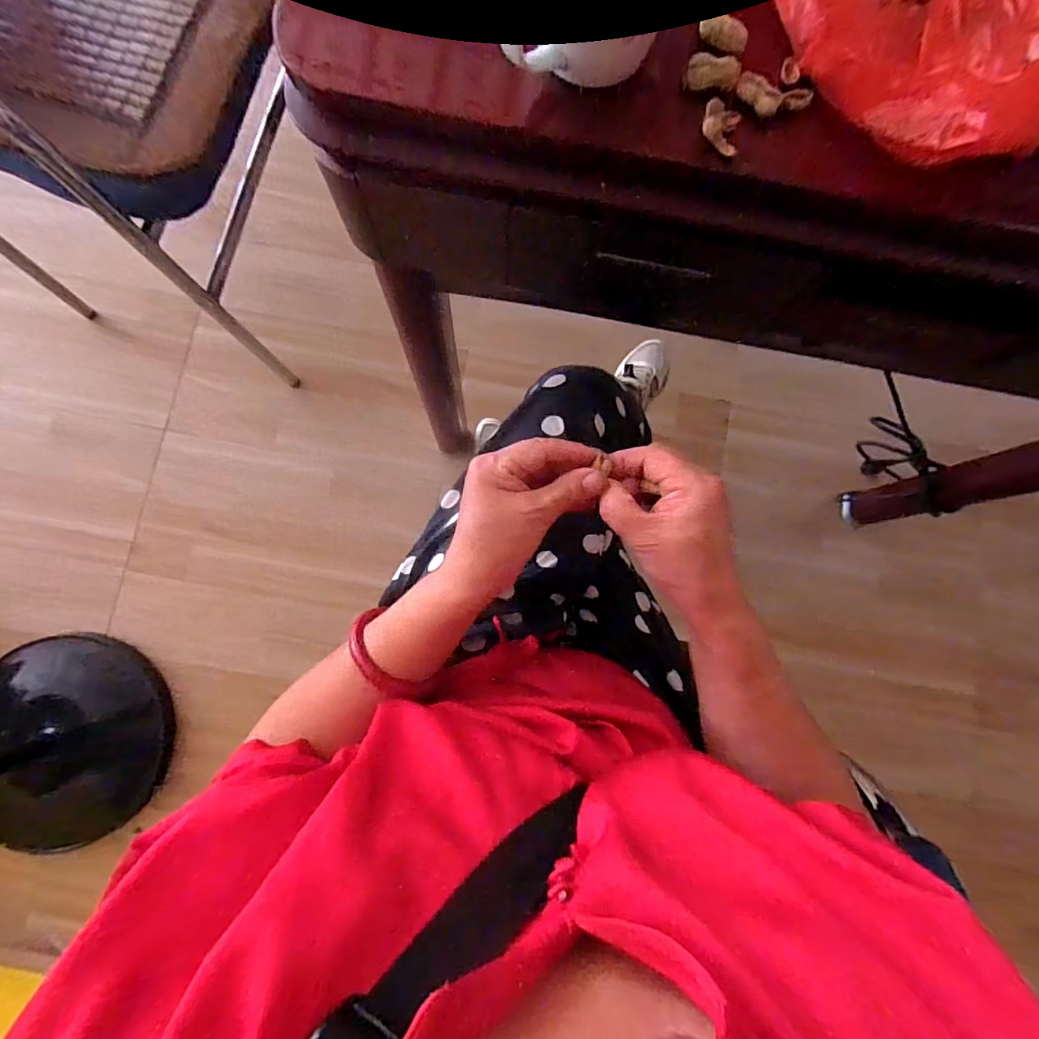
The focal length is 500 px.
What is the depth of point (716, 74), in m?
0.289
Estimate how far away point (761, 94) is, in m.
0.289
